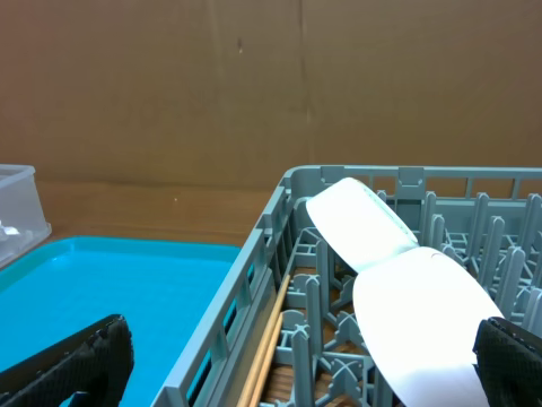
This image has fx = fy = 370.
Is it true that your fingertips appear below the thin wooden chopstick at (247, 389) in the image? No.
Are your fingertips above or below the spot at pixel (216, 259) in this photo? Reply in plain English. The fingertips appear below the spot at pixel (216, 259) in the photo.
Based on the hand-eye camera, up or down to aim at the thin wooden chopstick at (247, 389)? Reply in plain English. The gripper should go down.
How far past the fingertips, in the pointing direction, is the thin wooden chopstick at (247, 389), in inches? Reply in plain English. I'd say 4.4 inches.
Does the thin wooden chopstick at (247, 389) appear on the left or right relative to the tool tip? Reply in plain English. It's left for the thin wooden chopstick at (247, 389).
